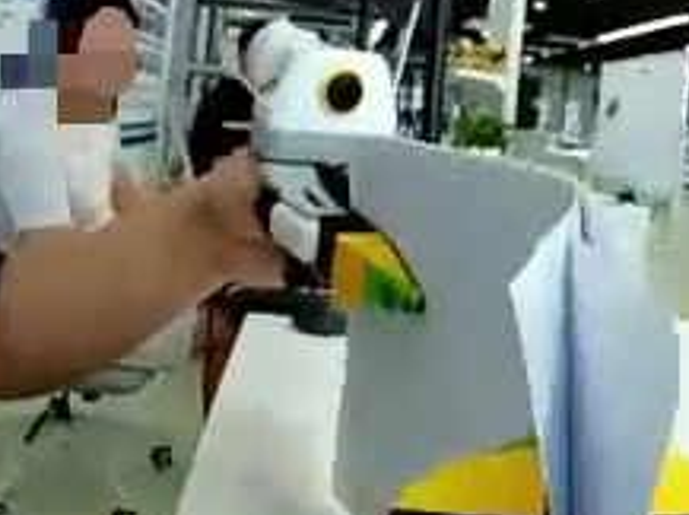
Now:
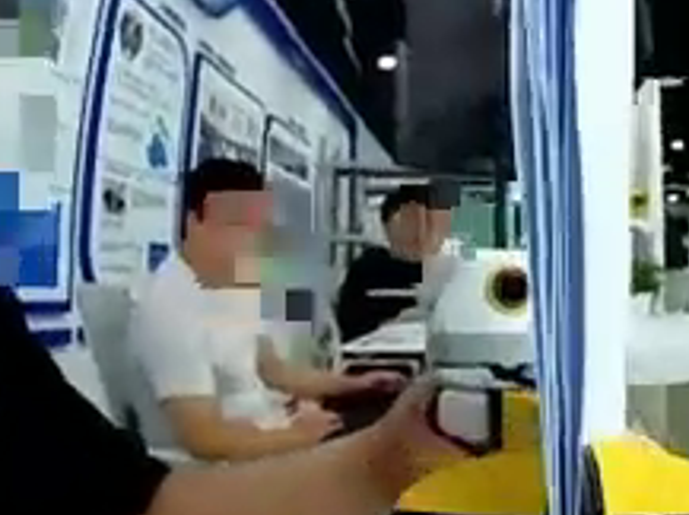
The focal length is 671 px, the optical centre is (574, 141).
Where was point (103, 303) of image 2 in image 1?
out of view
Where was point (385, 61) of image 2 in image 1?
out of view
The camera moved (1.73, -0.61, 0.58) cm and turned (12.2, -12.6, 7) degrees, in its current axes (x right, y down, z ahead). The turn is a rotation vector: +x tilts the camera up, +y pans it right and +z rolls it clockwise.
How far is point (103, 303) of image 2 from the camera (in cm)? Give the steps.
Same point in image 1: out of view, so can't triangulate
Depth by eye: about 124.7 cm
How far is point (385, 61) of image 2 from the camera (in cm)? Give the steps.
Same point in image 1: out of view, so can't triangulate
Depth by eye: about 538.3 cm
